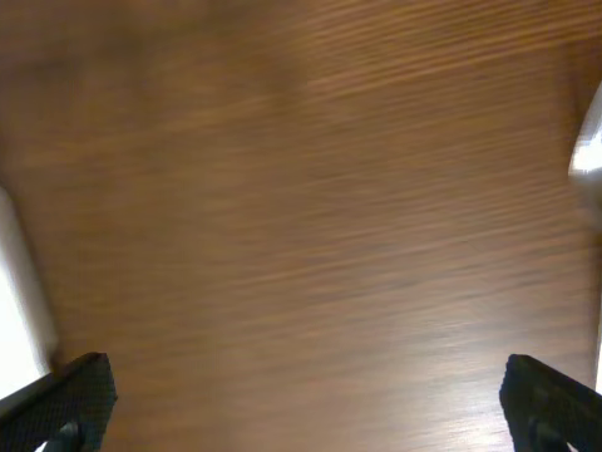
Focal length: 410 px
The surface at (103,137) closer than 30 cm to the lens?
yep
